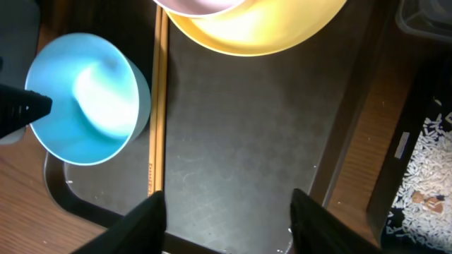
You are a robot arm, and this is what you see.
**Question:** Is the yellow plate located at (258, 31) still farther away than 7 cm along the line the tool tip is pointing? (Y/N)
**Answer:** Y

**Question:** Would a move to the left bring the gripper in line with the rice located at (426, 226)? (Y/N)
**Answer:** N

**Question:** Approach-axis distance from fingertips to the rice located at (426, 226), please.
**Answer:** About 81 mm, forward only.

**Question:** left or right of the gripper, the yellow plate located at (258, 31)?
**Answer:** Confirmed: right.

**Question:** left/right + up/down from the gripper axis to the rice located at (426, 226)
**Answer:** It's 185 mm to the right and 100 mm down in the gripper's frame.

